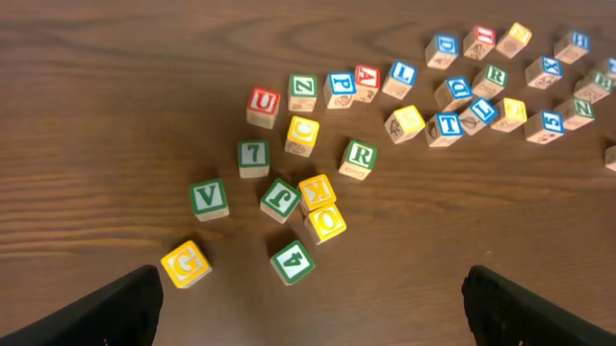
Prompt: Ranked by vertical place in the image, with rank 1 nearest the top edge, which of the yellow cube seen at x=187, y=265 or the yellow-faced wooden cube seen at x=302, y=134 has the higher-numbered rank?
Response: the yellow cube

Prompt: If the yellow cube seen at x=187, y=265 and the yellow-faced wooden cube seen at x=302, y=134 traded places, would the yellow cube seen at x=187, y=265 end up to the right or left of the yellow-faced wooden cube seen at x=302, y=134?
Response: right

Prompt: From the camera's viewpoint, should the yellow-faced wooden cube seen at x=302, y=134 be moved left or right to close the sideways gap to the yellow cube seen at x=187, y=265?
Response: left

